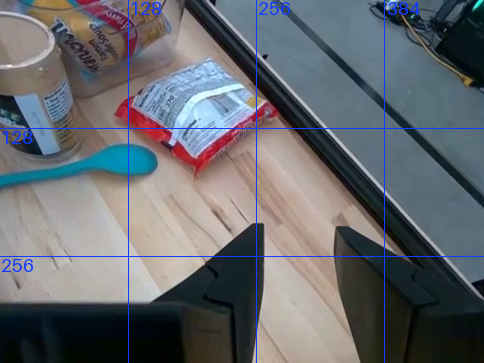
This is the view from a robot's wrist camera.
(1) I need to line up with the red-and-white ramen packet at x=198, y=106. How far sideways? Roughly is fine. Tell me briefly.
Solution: Roughly 8 centimeters to the left.
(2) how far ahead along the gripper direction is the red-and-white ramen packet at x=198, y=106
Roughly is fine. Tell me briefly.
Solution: Estimated 23 centimeters.
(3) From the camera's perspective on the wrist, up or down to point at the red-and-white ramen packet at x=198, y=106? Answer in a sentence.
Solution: The answer is up.
